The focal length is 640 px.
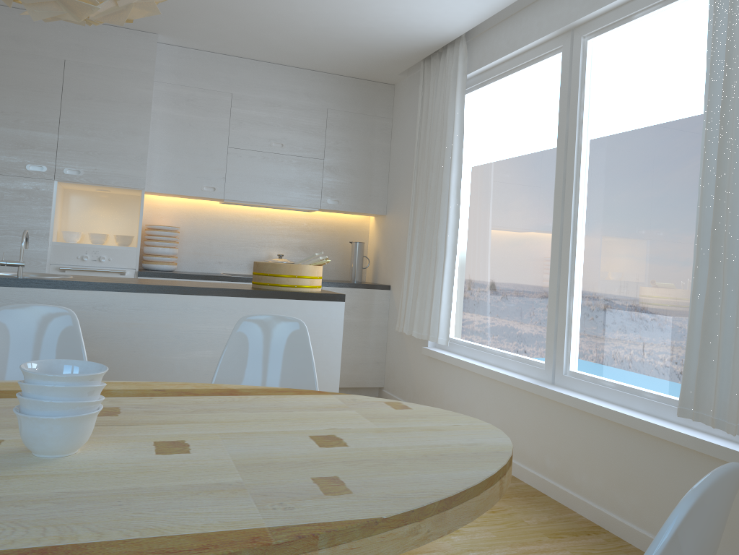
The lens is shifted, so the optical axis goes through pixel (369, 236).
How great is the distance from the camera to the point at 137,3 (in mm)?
1400

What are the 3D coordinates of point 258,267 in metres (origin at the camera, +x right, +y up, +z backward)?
(-0.59, -0.16, -3.37)

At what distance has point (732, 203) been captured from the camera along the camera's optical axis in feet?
7.53

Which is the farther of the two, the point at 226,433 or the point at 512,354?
the point at 512,354

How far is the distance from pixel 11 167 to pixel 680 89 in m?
4.12

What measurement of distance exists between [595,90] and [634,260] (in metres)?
0.93

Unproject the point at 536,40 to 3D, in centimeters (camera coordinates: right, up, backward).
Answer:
(96, 113, -368)

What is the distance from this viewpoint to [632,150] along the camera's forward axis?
304cm

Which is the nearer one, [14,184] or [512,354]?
[512,354]

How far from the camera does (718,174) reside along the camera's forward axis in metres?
2.36

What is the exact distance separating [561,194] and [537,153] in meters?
0.39

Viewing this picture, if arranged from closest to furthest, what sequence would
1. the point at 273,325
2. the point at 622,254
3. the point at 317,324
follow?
the point at 273,325
the point at 622,254
the point at 317,324

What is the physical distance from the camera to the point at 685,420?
8.53 feet

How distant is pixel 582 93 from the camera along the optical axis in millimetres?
3387

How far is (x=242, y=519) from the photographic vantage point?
0.94m

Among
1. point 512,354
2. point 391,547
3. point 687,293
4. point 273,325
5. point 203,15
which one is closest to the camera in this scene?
point 391,547

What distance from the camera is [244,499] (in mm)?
1019

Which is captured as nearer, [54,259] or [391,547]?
[391,547]

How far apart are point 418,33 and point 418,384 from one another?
2507 millimetres

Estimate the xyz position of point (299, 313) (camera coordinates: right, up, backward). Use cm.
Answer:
(-35, -39, -323)

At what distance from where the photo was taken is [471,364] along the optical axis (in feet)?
13.0

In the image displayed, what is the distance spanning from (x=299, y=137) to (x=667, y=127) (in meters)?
3.13

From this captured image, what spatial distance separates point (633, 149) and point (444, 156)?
1.60 meters
